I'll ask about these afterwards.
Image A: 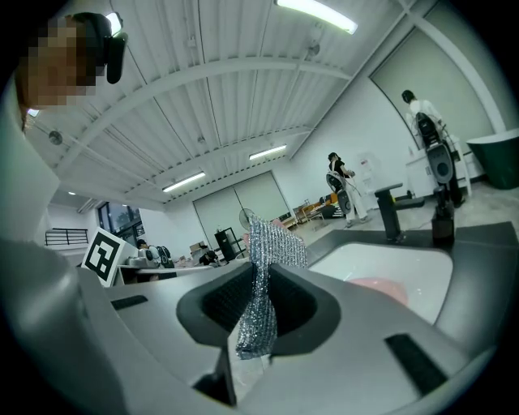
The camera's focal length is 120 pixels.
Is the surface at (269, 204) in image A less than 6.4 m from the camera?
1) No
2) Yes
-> 2)
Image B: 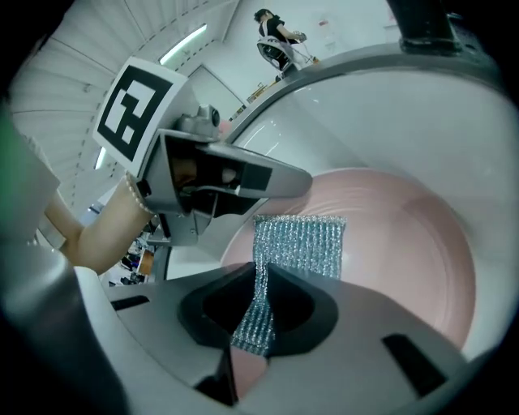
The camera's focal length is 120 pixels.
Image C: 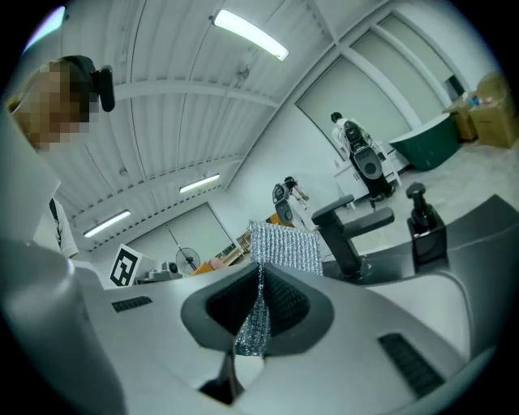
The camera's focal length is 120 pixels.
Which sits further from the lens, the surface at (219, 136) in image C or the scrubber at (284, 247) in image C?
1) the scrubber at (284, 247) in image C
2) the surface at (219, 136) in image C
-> 2)
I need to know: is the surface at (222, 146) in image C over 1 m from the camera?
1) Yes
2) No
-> 1)
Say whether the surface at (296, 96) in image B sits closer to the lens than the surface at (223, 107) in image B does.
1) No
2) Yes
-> 2)
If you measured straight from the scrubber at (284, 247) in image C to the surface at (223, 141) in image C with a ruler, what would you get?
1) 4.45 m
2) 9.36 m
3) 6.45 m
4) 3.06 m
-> 4)
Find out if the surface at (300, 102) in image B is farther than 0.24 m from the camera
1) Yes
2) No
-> 2)
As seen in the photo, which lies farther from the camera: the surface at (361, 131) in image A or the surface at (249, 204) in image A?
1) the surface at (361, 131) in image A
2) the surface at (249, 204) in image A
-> 2)
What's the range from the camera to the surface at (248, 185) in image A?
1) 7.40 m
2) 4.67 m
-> 2)
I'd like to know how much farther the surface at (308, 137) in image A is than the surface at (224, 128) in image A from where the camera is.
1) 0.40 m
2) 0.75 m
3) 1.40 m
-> 3)
